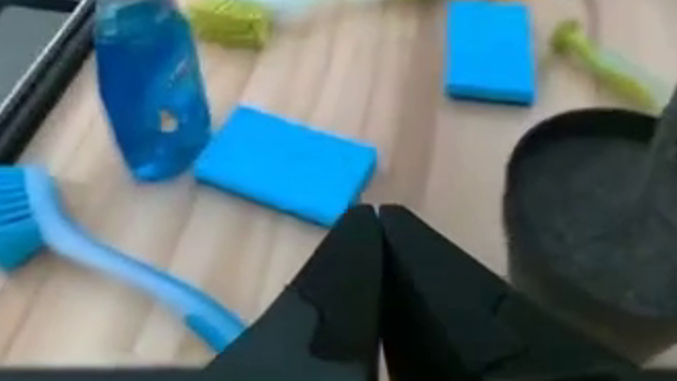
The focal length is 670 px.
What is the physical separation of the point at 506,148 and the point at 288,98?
6.23 inches

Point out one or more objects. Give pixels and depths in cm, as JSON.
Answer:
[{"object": "sponge", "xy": [284, 162], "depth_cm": 43.2}, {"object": "blue brush", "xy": [98, 253], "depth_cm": 38.3}]

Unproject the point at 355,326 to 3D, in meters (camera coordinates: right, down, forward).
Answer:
(0.002, 0.013, 0.069)

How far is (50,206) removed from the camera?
395 mm

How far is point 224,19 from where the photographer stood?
0.511 m

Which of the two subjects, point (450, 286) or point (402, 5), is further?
point (402, 5)

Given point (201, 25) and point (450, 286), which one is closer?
point (450, 286)

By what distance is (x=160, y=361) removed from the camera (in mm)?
364

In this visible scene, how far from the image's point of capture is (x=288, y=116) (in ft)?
1.567

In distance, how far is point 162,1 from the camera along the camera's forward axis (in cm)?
36.1

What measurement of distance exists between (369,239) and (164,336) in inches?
12.08

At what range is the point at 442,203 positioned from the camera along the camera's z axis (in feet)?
1.414

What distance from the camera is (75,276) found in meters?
0.394

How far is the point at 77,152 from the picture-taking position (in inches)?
17.90

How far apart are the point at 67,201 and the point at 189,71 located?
0.118 m

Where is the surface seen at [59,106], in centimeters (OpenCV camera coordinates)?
(-20.6, -6.2, 48.2)

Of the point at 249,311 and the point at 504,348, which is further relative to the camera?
the point at 249,311

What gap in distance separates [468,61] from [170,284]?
270mm
